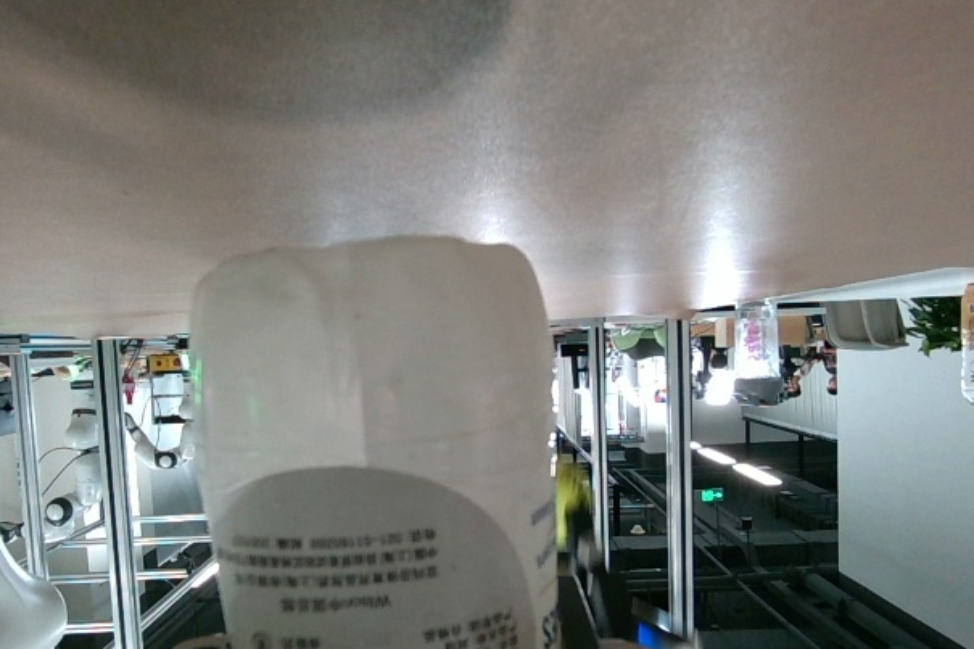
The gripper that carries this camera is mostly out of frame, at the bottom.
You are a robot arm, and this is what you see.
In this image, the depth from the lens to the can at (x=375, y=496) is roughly 10 cm.
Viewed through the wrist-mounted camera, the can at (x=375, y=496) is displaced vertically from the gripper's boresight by 5 cm up.
